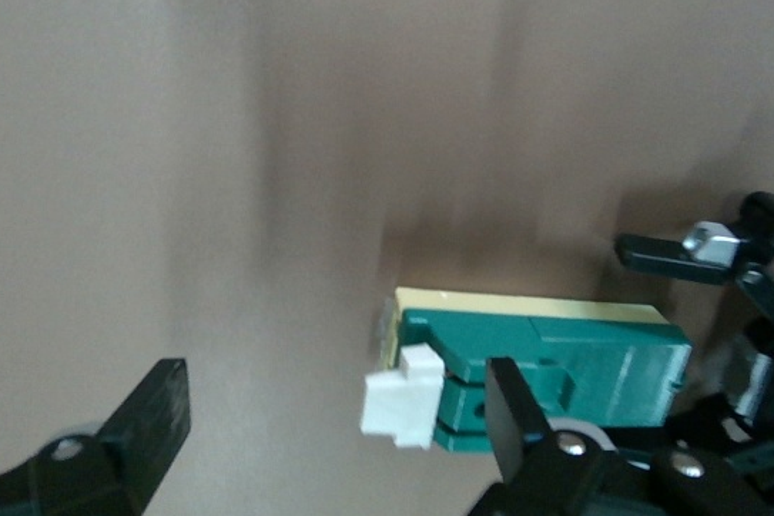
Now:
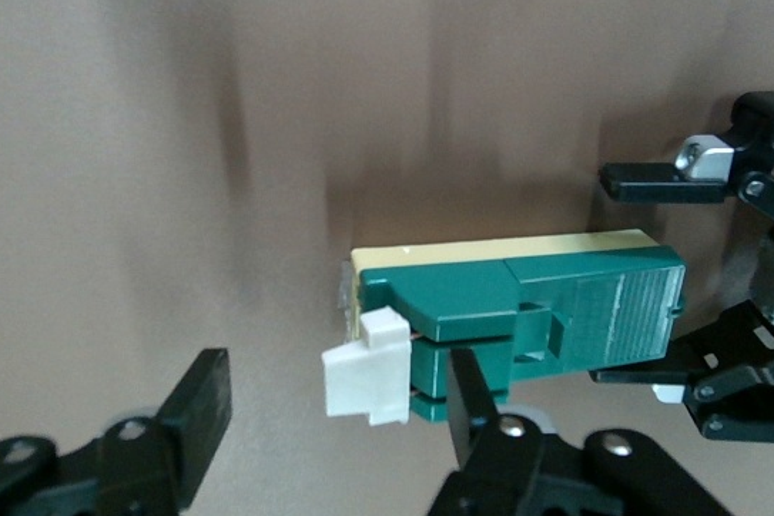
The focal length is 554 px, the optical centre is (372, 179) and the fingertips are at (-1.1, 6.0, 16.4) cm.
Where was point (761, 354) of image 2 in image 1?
[727, 444]
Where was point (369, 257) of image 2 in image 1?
[412, 297]
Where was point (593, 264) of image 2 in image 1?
[607, 332]
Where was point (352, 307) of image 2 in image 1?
[389, 338]
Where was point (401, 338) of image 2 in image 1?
[435, 374]
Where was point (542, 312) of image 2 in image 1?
[557, 369]
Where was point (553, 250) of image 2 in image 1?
[573, 314]
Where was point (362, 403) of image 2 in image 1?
[393, 425]
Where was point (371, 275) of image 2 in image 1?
[413, 314]
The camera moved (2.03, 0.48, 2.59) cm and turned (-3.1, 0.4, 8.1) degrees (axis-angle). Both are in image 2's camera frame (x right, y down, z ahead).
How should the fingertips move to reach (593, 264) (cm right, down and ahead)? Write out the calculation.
Same point in image 1: (607, 332)
Lens distortion: small
Without the rotation = (607, 332) rotated by (3.1, -0.4, -8.1) degrees = (617, 266)
Parallax in x = 617 - 593 = 24 px
Pixels from centre = 617 - 372 = 245 px
Depth = (focal length * move right - pixels from centre * move ahead) / parallax = (554 * 2.03 - 245 * 2.59) / 24 = (1124.62 - 634.55) / 24 = 490.07 / 24 = 20.4 cm
Right of the camera = (x - centre x) * depth / focal length = (593 - 372) * 20.4 / 554 = 8.1 cm
Down from the camera = (y - centre y) * depth / focal length = (264 - 179) * 20.4 / 554 = 3.1 cm
Offset = (right, down, depth) - fingertips = (8.1, 3.1, 20.4) - (-1.1, 6.0, 16.4) = (9.2, -2.9, 4.0) cm
Would closing now pinch that exact spot? no
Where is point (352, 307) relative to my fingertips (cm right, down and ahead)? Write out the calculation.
Same point in image 1: (389, 338)
Lens distortion: small
Without the rotation = (389, 338) rotated by (3.1, -0.4, -8.1) degrees = (405, 302)
Parallax in x = 405 - 352 = 53 px
Pixels from centre = 405 - 372 = 33 px
Depth = (focal length * move right - pixels from centre * move ahead) / parallax = (554 * 2.03 - 33 * 2.59) / 53 = (1124.62 - 85.47) / 53 = 1039.15 / 53 = 19.6 cm
Right of the camera = (x - centre x) * depth / focal length = (352 - 372) * 19.6 / 554 = -0.7 cm
Down from the camera = (y - centre y) * depth / focal length = (307 - 179) * 19.6 / 554 = 4.5 cm
Offset = (right, down, depth) - fingertips = (-0.7, 4.5, 19.6) - (-1.1, 6.0, 16.4) = (0.4, -1.5, 3.2) cm
Would closing now pinch that exact spot? no
